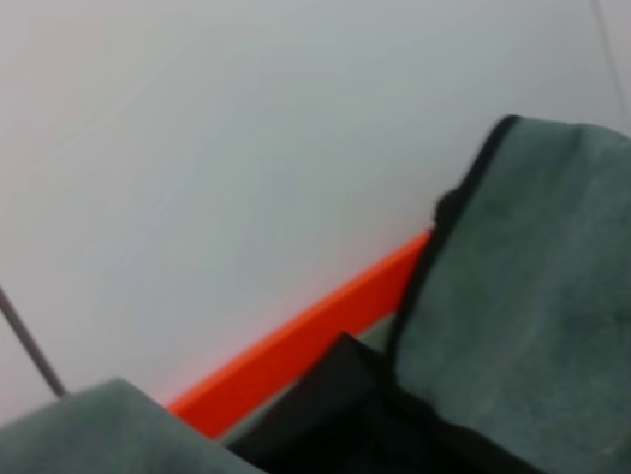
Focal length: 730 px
| distance camera to the towel at (565, 323) | 250 mm |
| dist the towel at (565, 323) to the plain black cloth at (349, 444) | 106 mm |
| shallower of the orange strip at (314, 336) and the plain black cloth at (349, 444) | the plain black cloth |
| the spot at (191, 433) or the spot at (436, 320) in front | the spot at (191, 433) |
